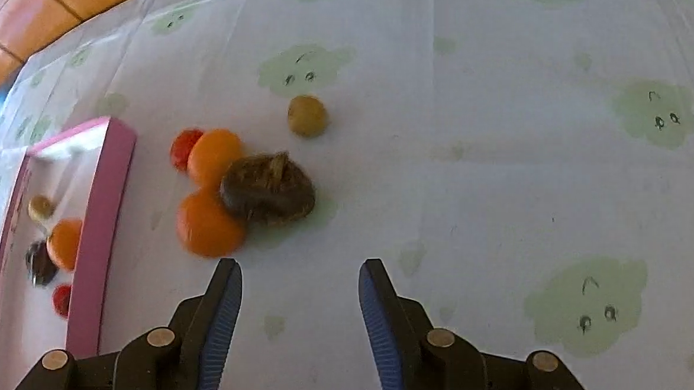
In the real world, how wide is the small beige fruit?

2.4 cm

